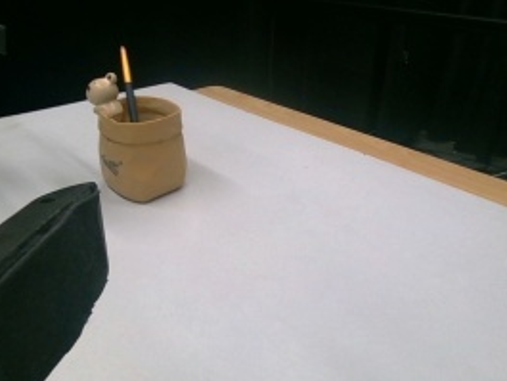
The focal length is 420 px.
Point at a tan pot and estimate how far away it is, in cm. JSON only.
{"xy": [142, 146], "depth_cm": 35.4}
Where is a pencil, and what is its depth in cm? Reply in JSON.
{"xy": [131, 106], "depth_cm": 38.8}
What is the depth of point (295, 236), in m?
0.34
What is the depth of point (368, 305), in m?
0.27
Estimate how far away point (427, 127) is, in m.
2.16
